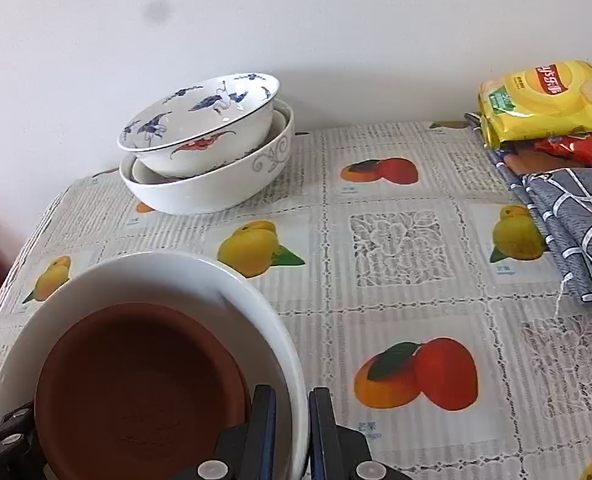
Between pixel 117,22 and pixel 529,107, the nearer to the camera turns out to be pixel 529,107.
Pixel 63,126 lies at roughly 49 centimeters from the camera.
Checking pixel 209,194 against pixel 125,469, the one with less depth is pixel 125,469.
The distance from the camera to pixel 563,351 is 22 centimeters.
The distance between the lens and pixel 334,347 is 26 centimeters.
